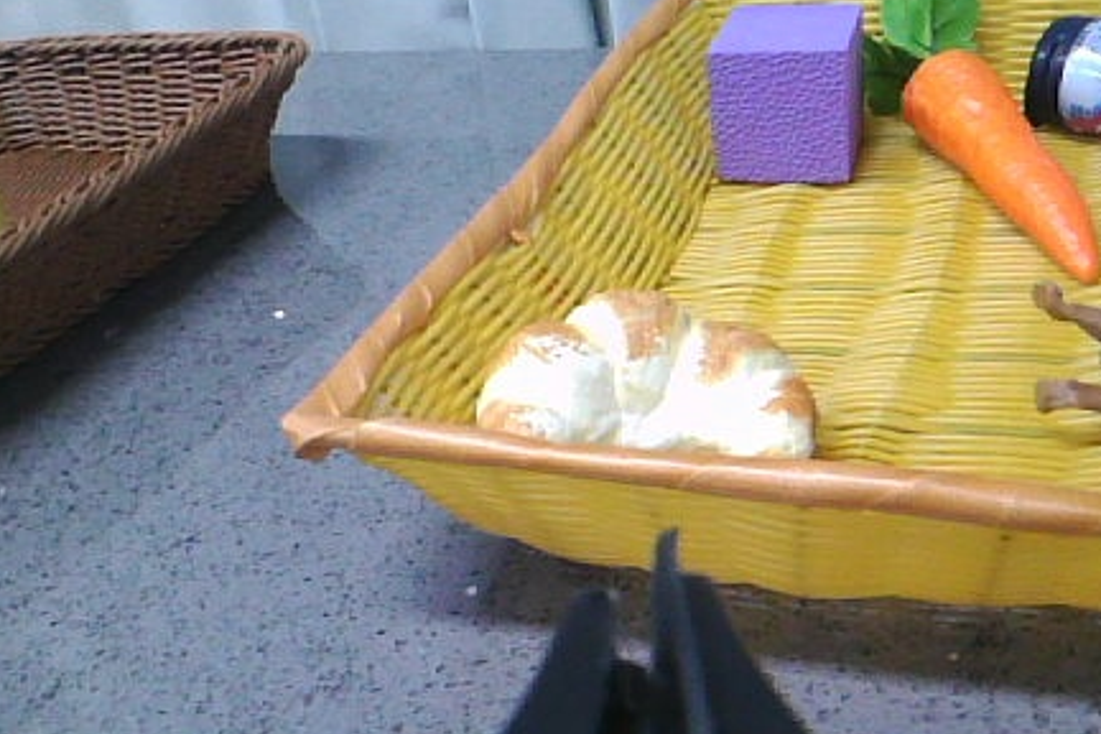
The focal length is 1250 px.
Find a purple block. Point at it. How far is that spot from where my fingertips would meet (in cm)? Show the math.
Where the fingertips would meet: pixel (653, 682), depth ≈ 11.7 cm
Purple block: pixel (786, 62), depth ≈ 51.6 cm
Forward = object depth - fingertip depth = 51.6 - 11.7 = 39.9 cm
Right of the fingertips ≈ 6.5 cm
Down from the fingertips ≈ -14.5 cm
Total distance = sqrt(forward^2 + right^2 + down^2) = sqrt(39.9^2 + 6.5^2 + (-14.5)^2) = 42.9 cm
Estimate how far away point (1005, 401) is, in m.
0.406
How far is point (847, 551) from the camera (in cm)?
30.8
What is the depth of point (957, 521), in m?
0.278
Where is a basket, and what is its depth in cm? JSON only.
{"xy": [944, 493], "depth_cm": 27.7}
